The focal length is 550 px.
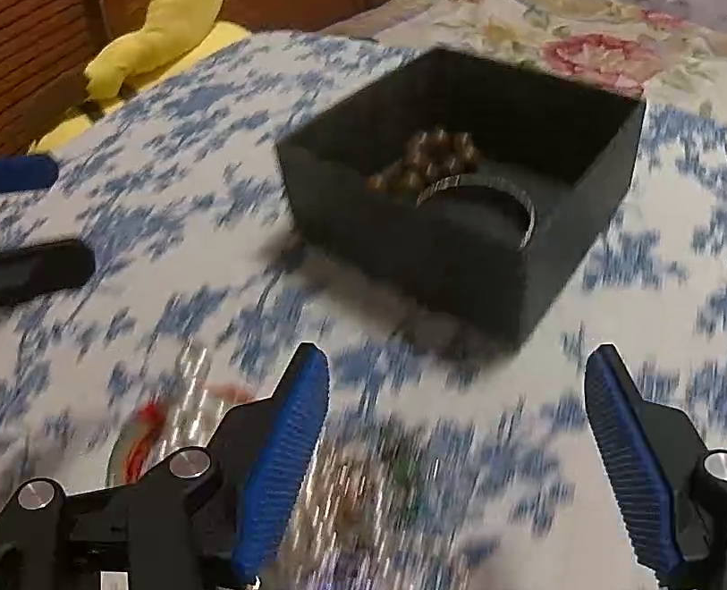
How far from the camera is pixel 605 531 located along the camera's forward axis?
0.158 m

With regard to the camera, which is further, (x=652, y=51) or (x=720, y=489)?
(x=652, y=51)

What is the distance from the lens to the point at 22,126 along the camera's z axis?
2.546 feet

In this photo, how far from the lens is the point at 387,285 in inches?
9.75

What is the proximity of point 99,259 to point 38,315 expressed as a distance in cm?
5.0

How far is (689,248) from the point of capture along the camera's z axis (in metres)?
0.234

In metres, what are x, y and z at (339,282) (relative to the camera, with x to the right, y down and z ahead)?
(-0.011, -0.006, 0.256)

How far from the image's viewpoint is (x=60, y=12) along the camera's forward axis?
2.435 feet

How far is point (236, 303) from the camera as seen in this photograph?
256 millimetres

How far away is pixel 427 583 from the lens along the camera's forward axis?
15.9cm

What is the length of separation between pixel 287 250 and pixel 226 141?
0.132 meters

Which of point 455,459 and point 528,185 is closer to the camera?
point 455,459

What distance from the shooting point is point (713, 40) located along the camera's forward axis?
39.14 inches

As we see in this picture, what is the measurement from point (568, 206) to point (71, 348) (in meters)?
0.239

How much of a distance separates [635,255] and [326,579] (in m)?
0.195

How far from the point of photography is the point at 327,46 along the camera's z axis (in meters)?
0.457

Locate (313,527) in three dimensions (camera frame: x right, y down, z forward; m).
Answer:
(-0.019, 0.079, 0.176)

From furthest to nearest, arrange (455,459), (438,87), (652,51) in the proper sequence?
1. (652,51)
2. (438,87)
3. (455,459)

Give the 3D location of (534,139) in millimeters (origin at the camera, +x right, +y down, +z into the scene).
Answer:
(92, -83, 279)

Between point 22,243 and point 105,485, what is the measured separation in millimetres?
212

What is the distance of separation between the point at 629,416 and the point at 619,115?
0.656 feet

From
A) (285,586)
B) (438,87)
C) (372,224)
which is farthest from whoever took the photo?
(438,87)

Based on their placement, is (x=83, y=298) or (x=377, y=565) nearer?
(x=377, y=565)
